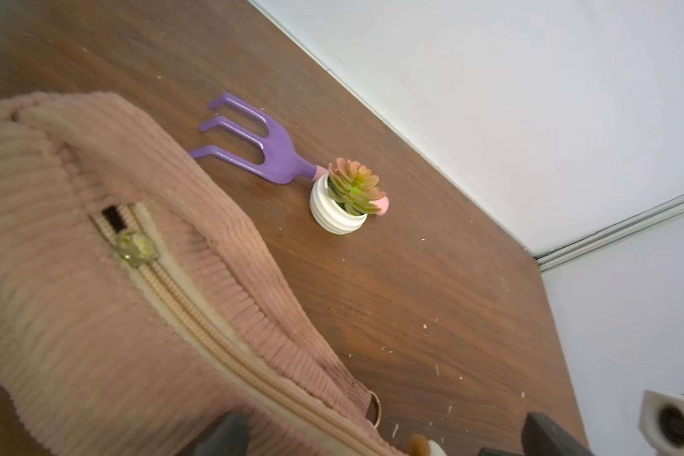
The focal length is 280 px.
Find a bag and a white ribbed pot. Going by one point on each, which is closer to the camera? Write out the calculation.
Bag: at (146, 254), depth ≈ 9.8 cm
White ribbed pot: at (335, 221), depth ≈ 29.1 cm
Compare the depths: 9.8 < 29.1
Closer: bag
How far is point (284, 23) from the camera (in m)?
0.432
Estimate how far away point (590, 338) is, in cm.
64.4
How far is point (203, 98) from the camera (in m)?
0.284
